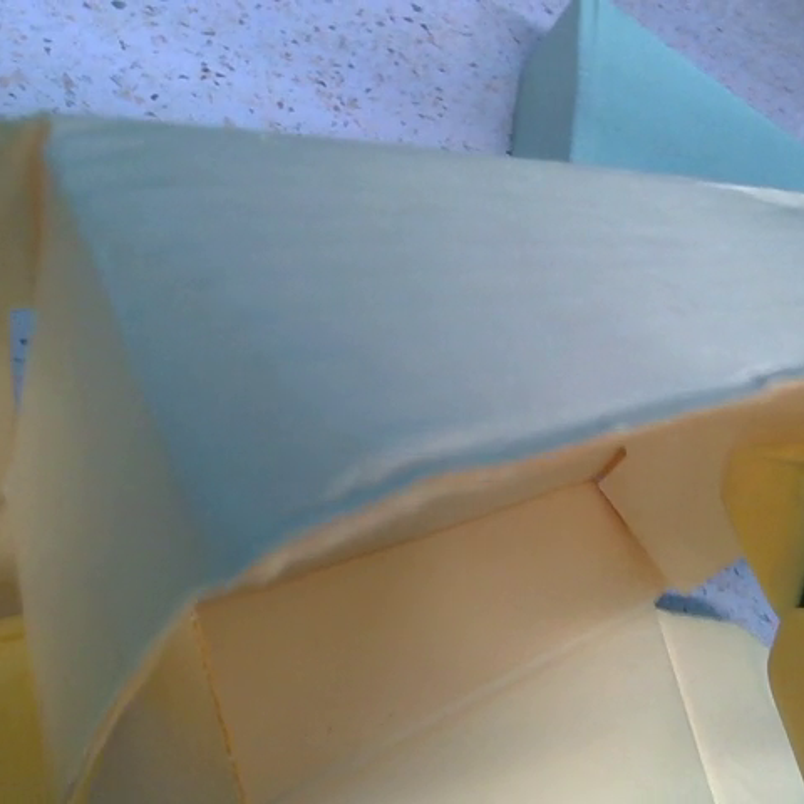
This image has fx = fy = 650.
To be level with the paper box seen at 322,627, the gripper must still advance 0.039m.
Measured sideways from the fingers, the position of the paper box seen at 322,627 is 0.028m left.
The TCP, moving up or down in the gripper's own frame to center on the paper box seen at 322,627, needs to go 0.038m down.
